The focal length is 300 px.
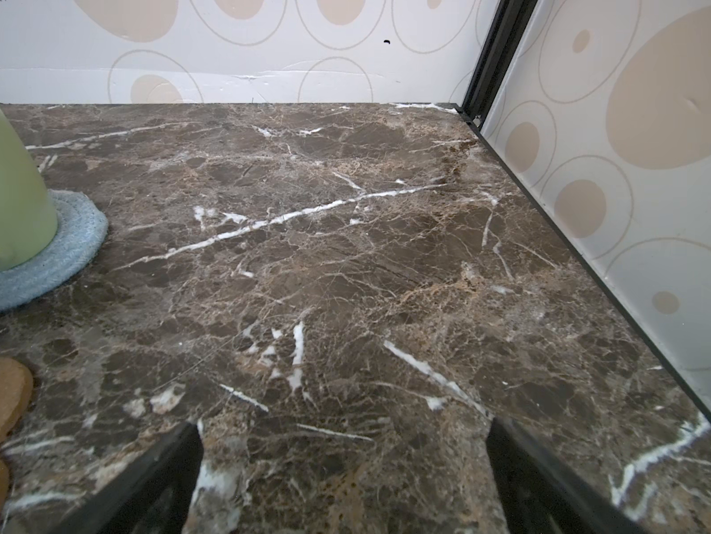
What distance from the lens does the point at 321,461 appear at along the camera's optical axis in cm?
14.6

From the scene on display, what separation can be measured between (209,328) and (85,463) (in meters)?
0.076

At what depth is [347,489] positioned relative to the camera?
14.1cm

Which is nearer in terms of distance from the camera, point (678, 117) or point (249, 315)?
point (249, 315)

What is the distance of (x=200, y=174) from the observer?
0.262 meters

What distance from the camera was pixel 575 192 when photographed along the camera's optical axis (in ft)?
1.063

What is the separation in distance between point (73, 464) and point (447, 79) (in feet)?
1.667

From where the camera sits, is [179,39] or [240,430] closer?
[240,430]

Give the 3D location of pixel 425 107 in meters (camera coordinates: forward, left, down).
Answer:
(0.387, -0.090, -0.192)

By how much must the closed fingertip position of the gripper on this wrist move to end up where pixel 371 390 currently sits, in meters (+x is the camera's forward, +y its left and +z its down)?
(0.075, -0.013, 0.015)

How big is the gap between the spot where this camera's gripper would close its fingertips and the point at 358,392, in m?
0.075

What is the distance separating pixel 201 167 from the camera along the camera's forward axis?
26.9 cm

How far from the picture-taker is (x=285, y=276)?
8.19 inches

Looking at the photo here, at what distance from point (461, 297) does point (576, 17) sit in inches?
12.25

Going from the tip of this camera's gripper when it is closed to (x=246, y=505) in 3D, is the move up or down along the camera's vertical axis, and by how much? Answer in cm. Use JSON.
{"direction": "down", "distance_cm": 5.0}

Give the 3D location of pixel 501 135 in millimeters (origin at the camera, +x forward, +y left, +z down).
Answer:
(417, -200, -169)

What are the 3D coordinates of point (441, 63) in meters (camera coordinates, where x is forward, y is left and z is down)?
(0.405, -0.114, -0.256)

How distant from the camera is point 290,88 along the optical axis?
38.7 cm

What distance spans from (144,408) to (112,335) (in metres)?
0.049

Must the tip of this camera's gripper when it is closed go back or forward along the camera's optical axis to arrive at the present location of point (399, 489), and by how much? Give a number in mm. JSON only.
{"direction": "forward", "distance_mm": 49}

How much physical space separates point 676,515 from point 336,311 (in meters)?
0.196

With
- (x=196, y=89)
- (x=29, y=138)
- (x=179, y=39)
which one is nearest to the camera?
(x=29, y=138)

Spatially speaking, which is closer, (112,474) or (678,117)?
(112,474)

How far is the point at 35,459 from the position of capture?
0.433 feet

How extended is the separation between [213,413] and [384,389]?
0.302 ft

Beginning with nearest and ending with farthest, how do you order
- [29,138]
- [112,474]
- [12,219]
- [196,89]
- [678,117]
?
1. [112,474]
2. [12,219]
3. [678,117]
4. [29,138]
5. [196,89]

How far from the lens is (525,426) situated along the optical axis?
16.8 cm
